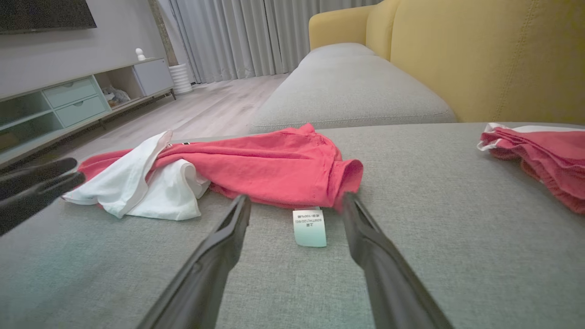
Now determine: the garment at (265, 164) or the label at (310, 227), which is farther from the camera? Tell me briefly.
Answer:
The garment is further away.
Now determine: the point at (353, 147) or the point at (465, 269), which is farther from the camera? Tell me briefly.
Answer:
The point at (353, 147) is further away.
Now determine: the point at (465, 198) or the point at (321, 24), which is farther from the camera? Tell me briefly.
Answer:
The point at (321, 24) is further away.
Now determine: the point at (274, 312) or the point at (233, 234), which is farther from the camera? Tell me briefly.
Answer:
The point at (274, 312) is further away.
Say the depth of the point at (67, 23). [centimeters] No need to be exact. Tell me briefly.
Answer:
It's 182 centimetres away.
